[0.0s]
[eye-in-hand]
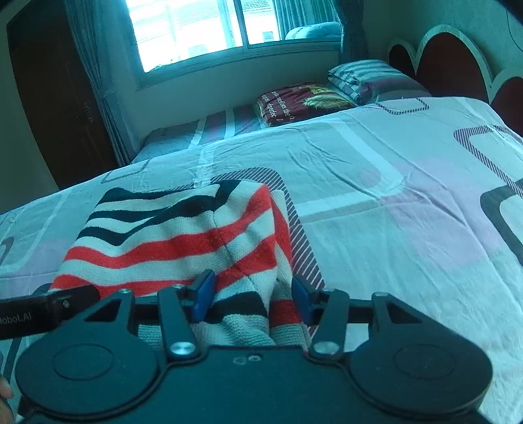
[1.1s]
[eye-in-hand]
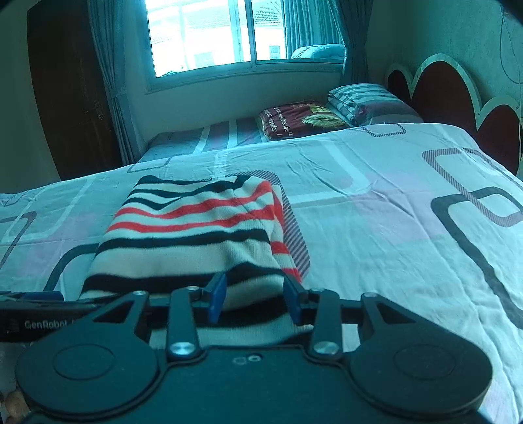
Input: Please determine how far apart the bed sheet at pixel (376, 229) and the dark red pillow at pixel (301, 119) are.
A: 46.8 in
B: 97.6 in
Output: A
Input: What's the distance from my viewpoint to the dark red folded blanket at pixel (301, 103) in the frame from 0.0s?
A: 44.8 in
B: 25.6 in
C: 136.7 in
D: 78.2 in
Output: A
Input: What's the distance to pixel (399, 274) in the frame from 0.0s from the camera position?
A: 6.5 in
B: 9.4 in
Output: A
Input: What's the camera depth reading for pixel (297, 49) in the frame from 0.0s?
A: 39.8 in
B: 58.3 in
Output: B
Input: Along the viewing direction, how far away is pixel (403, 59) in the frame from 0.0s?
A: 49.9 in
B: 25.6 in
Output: A
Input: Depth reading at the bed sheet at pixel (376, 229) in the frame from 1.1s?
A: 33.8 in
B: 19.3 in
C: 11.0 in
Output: C
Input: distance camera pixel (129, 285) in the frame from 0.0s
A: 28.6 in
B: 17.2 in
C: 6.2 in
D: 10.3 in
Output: C
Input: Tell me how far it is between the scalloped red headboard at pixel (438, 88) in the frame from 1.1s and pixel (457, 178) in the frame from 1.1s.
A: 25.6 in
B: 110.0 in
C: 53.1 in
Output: C
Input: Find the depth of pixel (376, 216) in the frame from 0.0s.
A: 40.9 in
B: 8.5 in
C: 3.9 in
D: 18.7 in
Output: B
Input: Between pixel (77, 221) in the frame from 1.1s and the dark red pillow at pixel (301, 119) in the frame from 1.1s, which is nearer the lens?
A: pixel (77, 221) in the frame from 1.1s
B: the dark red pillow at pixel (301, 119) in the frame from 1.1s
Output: A
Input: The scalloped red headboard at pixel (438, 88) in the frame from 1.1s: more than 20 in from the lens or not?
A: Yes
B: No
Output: A
